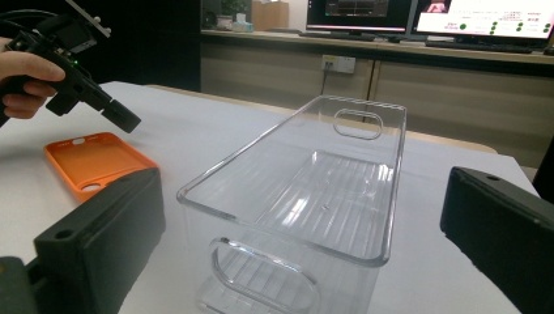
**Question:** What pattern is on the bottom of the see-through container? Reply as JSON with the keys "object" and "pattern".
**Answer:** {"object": "see-through container", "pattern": "parallel ridges"}

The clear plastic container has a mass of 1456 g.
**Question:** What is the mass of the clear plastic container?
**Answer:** 1456 g

**Question:** How far is the point at <242, 22> beyond the point at <122, 54> as seen from the camera?
**Answer:** 0.41 m more distance.

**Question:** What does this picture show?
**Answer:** A clear plastic container and an orange phone case sit on a white table between dark gripper fingers, with a hand holding a black device at the left and monitors in the background.

